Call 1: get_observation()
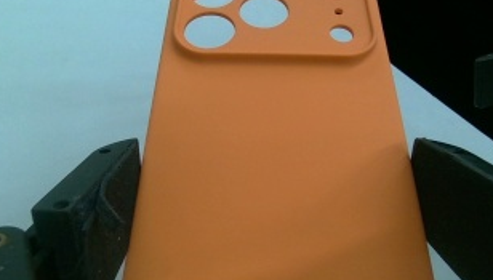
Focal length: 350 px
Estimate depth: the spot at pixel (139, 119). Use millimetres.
around 209 millimeters
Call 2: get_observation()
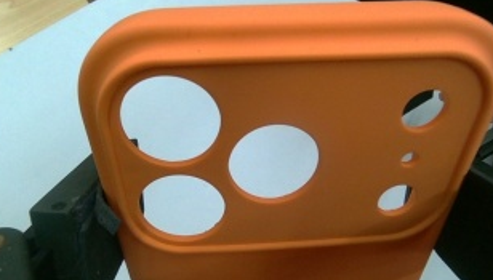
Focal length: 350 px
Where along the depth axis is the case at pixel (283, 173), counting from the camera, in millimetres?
around 337 millimeters
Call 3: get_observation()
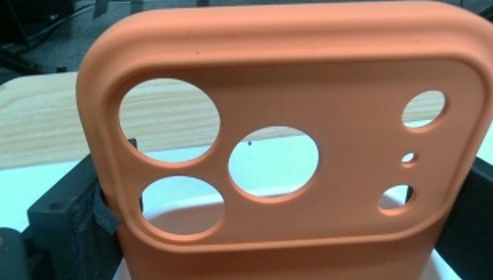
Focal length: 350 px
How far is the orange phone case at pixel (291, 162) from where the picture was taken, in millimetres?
around 232 millimeters
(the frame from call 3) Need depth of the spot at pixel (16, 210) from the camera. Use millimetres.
around 205 millimeters
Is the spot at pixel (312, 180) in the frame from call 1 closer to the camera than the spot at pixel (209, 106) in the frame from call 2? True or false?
true
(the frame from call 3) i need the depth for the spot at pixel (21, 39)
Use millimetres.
around 1097 millimeters
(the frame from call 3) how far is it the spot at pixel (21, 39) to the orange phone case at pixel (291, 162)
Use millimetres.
around 1195 millimeters
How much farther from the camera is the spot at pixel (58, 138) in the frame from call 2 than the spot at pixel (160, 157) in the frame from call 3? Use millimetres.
80 millimeters
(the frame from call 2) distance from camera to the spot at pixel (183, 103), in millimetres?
around 359 millimeters
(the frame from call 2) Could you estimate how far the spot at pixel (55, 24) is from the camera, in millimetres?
around 381 millimeters
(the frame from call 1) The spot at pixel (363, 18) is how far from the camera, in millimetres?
around 105 millimeters
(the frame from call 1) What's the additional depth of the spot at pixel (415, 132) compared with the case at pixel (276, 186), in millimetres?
around 268 millimeters
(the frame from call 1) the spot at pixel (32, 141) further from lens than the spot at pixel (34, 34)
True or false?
false
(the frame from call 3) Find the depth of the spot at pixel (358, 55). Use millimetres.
around 59 millimeters
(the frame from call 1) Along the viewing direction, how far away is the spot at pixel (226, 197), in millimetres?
around 79 millimeters
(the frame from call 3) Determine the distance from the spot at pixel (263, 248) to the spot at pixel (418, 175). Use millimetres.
around 38 millimeters
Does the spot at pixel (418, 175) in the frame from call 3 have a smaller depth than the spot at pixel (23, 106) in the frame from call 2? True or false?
true
